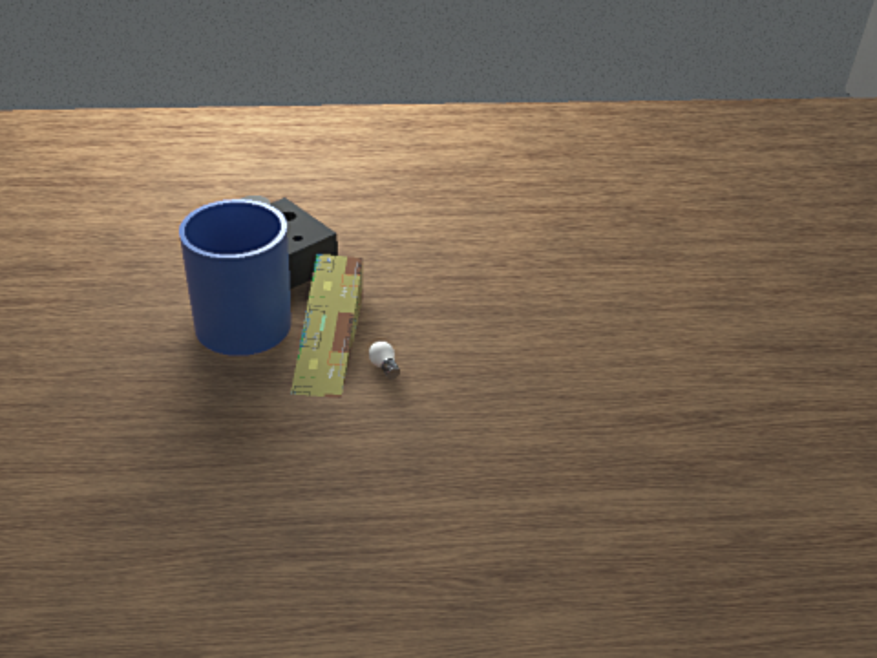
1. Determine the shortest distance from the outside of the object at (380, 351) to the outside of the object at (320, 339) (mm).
19 millimetres
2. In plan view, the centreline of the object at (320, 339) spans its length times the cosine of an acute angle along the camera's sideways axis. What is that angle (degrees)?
86°
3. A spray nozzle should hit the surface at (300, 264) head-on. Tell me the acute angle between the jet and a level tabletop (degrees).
0°
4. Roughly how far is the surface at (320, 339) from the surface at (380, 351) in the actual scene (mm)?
60 millimetres
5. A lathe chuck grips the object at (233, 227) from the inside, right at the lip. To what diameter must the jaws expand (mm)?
87 millimetres
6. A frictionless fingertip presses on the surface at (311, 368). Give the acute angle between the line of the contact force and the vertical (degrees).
17°
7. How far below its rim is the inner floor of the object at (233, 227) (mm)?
106 millimetres
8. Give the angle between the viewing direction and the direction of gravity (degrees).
51°
